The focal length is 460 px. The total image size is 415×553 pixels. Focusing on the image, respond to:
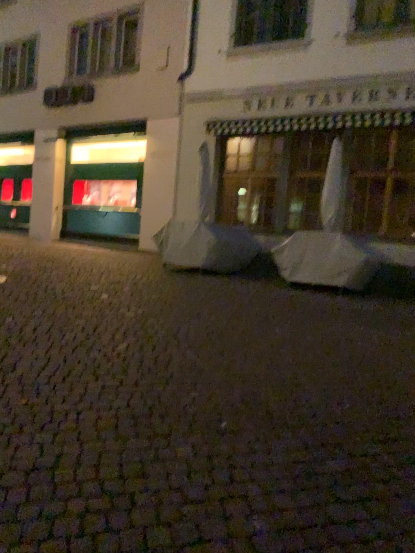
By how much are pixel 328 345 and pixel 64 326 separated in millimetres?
2404

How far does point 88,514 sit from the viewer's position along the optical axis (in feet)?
5.97

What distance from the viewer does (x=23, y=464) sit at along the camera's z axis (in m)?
2.14

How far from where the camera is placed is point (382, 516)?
1923 mm

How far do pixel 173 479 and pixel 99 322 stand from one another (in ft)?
8.09

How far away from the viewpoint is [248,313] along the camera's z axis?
15.2 ft

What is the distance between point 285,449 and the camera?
2.49 meters

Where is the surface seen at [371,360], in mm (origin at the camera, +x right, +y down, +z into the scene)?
(1366, 748, 3809)

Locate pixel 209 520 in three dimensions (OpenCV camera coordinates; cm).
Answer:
(1, 101, 185)

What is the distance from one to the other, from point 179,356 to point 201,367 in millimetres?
236

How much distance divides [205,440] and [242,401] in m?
0.56

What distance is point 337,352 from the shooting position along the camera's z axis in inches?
154

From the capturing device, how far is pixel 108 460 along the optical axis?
2.25 m

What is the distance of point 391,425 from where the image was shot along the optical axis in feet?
9.07

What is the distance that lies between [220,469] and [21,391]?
1411mm

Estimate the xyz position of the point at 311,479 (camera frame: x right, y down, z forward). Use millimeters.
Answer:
(502, 1004, 2209)

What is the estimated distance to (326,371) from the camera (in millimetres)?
3557
